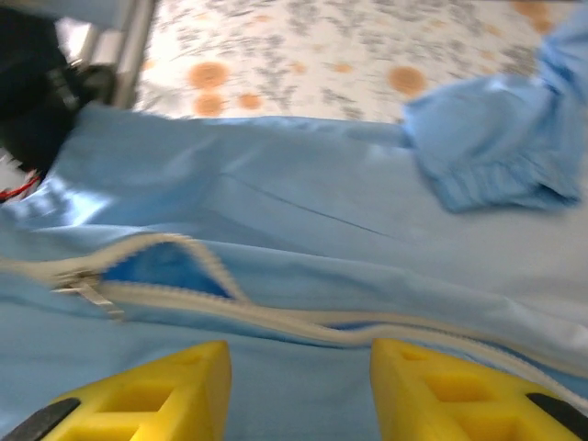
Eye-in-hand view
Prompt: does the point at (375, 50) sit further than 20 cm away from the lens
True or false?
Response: True.

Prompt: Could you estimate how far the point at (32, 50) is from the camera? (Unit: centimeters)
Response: The point at (32, 50) sits about 22.2 cm away.

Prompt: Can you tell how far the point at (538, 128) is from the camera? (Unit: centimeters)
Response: Close to 26.9 cm.

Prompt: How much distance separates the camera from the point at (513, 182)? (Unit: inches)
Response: Roughly 10.1 in from the viewpoint.

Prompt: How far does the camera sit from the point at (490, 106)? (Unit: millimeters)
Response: It's roughly 277 mm from the lens.

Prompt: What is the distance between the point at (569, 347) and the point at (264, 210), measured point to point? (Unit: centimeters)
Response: I'd say 20.4 cm.

